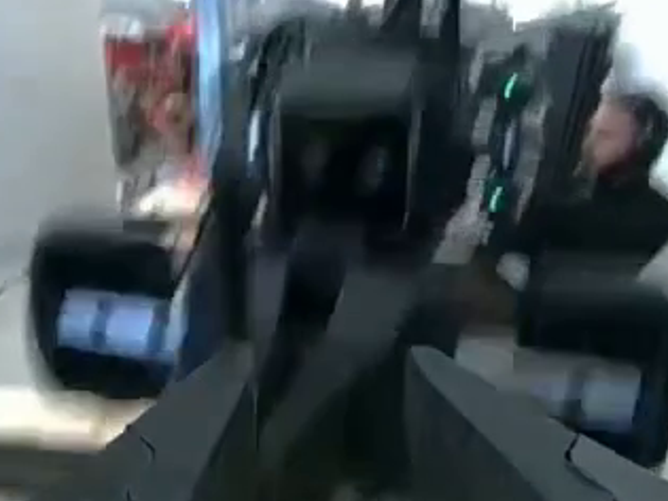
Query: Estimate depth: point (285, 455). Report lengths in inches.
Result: It's roughly 5.4 in from the lens.
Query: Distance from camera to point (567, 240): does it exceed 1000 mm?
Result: yes
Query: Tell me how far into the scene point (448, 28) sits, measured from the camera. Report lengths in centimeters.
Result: It's roughly 25.3 cm from the lens.
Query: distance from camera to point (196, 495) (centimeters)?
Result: The depth is 5.9 cm.
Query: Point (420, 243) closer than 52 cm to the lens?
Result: yes
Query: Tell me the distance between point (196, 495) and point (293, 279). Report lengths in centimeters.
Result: About 14.6 cm apart.
